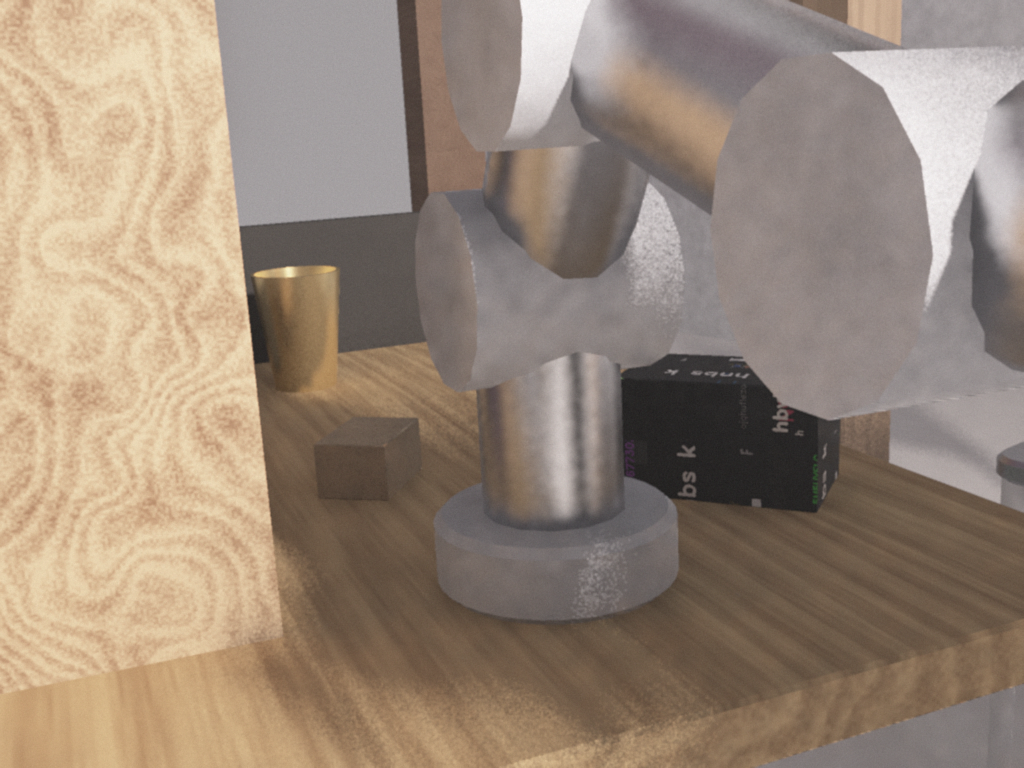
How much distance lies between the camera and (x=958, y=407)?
324.6cm

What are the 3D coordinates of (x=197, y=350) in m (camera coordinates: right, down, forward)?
(-0.125, -0.013, 0.442)

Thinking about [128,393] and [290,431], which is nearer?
[128,393]

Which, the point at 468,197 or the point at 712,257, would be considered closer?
the point at 468,197

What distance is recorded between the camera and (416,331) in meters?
1.105

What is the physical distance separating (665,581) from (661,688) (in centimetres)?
8.1

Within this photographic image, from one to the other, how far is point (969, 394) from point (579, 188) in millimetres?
188

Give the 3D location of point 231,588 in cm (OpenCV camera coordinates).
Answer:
(-11.8, 8.6, 46.7)

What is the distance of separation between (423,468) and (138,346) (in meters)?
0.292

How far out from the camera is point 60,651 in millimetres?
447

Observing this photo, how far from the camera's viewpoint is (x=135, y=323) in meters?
0.432

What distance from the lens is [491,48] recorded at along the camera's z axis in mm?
389

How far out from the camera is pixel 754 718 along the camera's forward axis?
1.347 feet

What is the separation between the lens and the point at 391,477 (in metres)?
0.649

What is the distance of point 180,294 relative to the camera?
43.6 centimetres

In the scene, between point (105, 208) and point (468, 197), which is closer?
point (105, 208)

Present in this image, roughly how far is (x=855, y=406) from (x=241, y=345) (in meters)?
0.270
